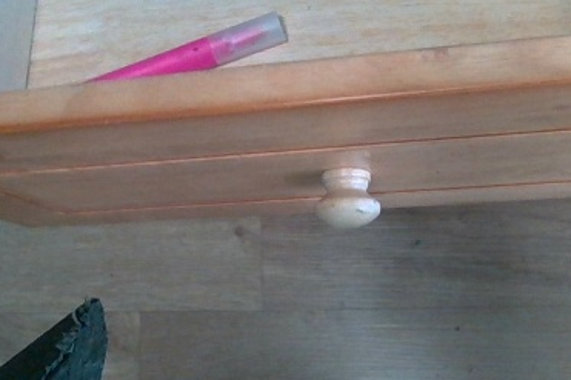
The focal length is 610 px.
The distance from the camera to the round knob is 22.4 cm.
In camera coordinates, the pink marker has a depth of 28.8 cm.
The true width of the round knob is 1.9 cm.
